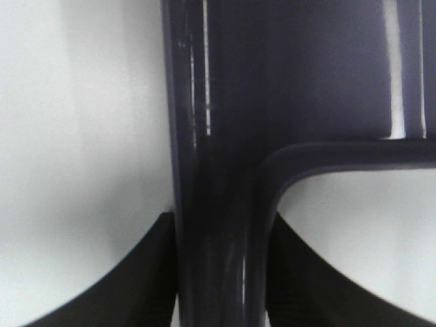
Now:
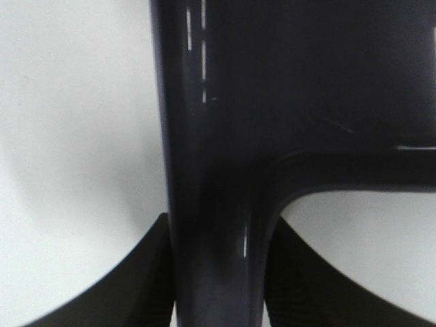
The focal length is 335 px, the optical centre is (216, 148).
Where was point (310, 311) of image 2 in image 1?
on the gripper
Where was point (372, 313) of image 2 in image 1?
on the gripper
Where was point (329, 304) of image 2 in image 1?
on the gripper
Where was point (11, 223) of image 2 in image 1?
out of view
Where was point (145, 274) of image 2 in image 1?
on the gripper
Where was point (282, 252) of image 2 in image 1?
on the gripper
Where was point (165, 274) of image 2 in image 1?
on the gripper
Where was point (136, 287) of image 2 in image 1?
on the gripper
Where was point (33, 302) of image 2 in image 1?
out of view
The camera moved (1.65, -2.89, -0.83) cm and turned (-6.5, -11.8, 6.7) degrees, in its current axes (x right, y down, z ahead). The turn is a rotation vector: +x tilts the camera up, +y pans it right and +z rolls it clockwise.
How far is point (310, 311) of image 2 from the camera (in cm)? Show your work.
In image 1: it moves with the camera, so can't triangulate
Depth by eye ≈ 7.3 cm
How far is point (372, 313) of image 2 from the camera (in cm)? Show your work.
In image 1: it moves with the camera, so can't triangulate
Depth by eye ≈ 6.5 cm
